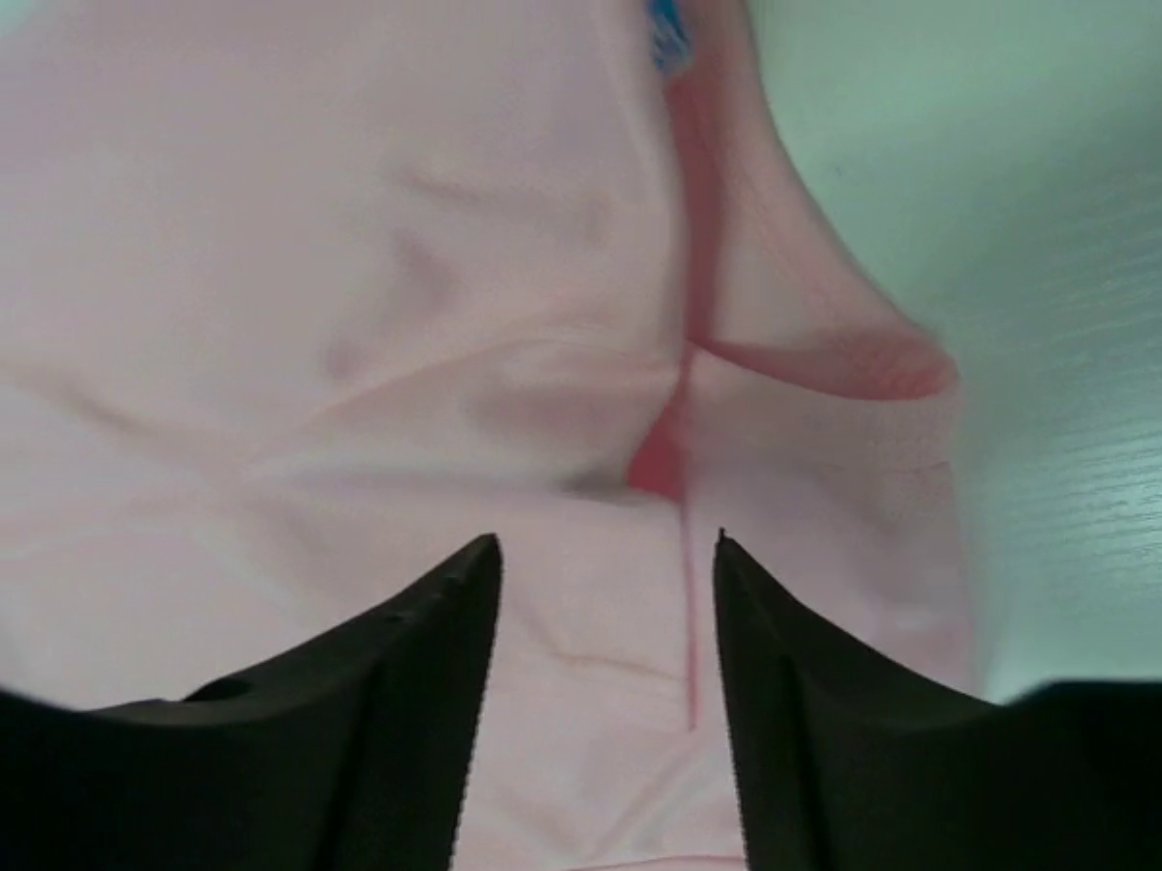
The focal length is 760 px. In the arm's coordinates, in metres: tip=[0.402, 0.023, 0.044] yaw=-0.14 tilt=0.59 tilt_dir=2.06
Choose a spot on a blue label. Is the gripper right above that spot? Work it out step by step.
Blue label: pixel (670, 45)
Going straight down, the gripper lands at: (662, 486)
Error right in the picture ≈ 0.001 m
Error up in the picture ≈ 0.091 m
Picture right, in the arm's axes = (cos(yaw), sin(yaw)) = (cos(-0.14), sin(-0.14)) = (0.990, -0.140)
Picture up, in the arm's axes = (-sin(yaw), cos(yaw)) = (0.140, 0.990)
Move = error right × picture right + error up × picture up = 0.001 × (0.990, -0.140) + 0.091 × (0.140, 0.990) = (0.014, 0.090) m
New position = tip + move = (0.402, 0.023) + (0.014, 0.090) = (0.416, 0.113) m
Length of the move = √(0.014² + 0.090²) = 0.091 m
Lined up (within 0.02 m)? 0.091 ≥ 0.02, so no
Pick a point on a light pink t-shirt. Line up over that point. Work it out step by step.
Light pink t-shirt: pixel (379, 279)
Going straight down, the gripper lands at: (662, 486)
Error right in the picture ≈ -0.073 m
Error up in the picture ≈ 0.043 m
Picture right, in the arm's axes = (cos(yaw), sin(yaw)) = (cos(-0.14), sin(-0.14)) = (0.990, -0.140)
Picture up, in the arm's axes = (-sin(yaw), cos(yaw)) = (0.140, 0.990)
Move = error right × picture right + error up × picture up = -0.073 × (0.990, -0.140) + 0.043 × (0.140, 0.990) = (-0.066, 0.053) m
New position = tip + move = (0.402, 0.023) + (-0.066, 0.053) = (0.336, 0.076) m
Length of the move = √((-0.066)² + 0.053²) = 0.085 m
Lined up to begin with (within 0.02 m)? 0.085 ≥ 0.02, so no
